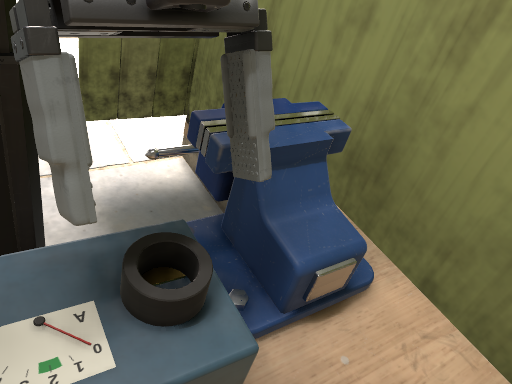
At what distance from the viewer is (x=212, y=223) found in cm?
41.2

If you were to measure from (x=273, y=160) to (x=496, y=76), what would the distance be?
2.185 feet

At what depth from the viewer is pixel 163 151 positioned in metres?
0.421

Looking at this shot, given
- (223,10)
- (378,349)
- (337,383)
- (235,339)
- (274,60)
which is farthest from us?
(274,60)

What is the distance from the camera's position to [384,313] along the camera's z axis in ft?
1.303

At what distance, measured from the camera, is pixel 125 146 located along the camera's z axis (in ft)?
6.445

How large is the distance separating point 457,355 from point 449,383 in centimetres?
3.4

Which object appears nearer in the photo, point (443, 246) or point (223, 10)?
point (223, 10)

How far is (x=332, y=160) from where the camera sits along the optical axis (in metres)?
1.200

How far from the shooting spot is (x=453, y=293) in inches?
37.74

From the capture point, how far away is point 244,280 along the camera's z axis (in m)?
0.367

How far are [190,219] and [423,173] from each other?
98.8 cm

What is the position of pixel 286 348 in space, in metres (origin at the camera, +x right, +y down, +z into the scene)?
(0.025, 0.126, 0.342)

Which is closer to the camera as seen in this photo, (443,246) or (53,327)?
(53,327)

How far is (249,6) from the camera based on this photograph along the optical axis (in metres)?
0.215

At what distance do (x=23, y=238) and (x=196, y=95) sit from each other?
3.403ft

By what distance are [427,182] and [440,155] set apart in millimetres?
70

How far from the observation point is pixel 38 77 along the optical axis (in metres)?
0.171

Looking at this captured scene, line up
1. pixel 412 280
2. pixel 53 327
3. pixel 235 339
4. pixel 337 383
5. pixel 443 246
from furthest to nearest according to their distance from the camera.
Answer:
pixel 412 280 → pixel 443 246 → pixel 337 383 → pixel 235 339 → pixel 53 327

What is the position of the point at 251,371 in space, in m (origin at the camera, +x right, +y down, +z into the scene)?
(-0.003, 0.135, 0.320)

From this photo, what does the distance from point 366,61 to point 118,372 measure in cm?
98.1

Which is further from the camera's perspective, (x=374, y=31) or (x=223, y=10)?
(x=374, y=31)

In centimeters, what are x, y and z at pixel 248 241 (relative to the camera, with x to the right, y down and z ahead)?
(-0.6, 4.3, 36.8)
